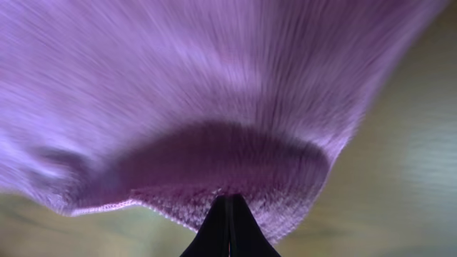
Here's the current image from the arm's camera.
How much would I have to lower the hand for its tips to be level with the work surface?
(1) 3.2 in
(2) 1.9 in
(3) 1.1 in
2
